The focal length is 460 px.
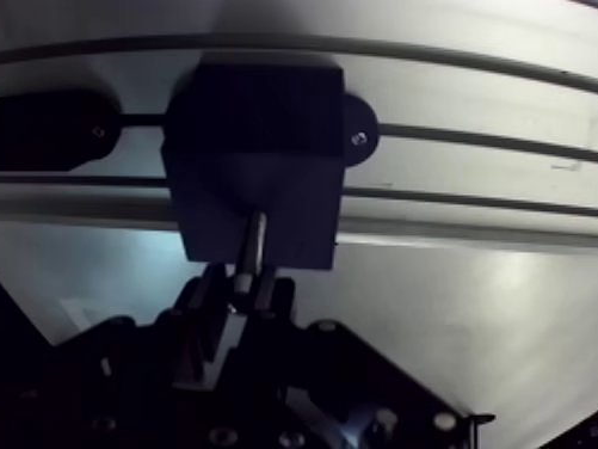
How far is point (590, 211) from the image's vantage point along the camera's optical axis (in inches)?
11.19

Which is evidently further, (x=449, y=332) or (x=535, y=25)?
(x=449, y=332)

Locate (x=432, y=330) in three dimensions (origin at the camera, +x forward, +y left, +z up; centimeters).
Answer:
(39.0, -11.9, -9.5)

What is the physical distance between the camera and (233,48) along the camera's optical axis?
0.709 ft

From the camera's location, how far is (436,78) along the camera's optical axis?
21.9 cm

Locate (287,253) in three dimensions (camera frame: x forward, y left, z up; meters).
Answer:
(0.220, 0.006, -0.014)

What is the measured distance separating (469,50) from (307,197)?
0.111 meters

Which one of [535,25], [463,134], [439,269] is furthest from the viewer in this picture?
[439,269]

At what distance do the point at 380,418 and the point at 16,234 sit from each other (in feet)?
1.106

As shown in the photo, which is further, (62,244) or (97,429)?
(62,244)

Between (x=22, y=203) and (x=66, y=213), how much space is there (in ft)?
0.150

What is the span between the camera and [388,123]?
249 millimetres

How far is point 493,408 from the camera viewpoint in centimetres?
55.0

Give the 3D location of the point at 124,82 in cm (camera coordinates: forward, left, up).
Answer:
(23.2, 9.7, 7.8)

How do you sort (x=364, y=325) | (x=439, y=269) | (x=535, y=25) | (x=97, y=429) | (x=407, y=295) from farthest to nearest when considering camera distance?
(x=364, y=325) > (x=407, y=295) > (x=439, y=269) > (x=535, y=25) > (x=97, y=429)

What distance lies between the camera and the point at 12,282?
37.6 cm

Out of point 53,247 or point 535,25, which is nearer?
point 535,25

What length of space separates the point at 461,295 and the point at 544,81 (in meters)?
0.191

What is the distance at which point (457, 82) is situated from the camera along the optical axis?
220mm

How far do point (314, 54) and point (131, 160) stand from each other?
5.29 inches

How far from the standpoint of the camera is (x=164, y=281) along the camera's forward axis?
13.95 inches

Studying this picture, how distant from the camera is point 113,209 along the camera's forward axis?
1.004 ft

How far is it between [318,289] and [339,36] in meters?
0.202
